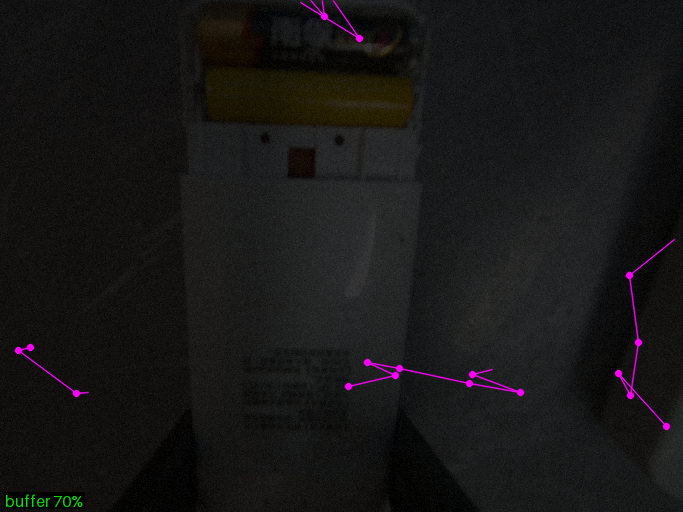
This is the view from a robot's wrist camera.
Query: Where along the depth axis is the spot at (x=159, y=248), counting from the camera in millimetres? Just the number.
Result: 96
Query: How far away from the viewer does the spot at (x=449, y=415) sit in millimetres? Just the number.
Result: 99
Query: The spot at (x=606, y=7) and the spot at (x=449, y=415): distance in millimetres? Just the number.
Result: 97
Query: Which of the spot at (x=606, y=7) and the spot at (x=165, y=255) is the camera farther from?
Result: spot at (x=165, y=255)
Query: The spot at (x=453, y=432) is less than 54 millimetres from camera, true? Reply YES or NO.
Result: NO.
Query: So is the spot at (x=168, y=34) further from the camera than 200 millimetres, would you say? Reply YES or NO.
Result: NO.
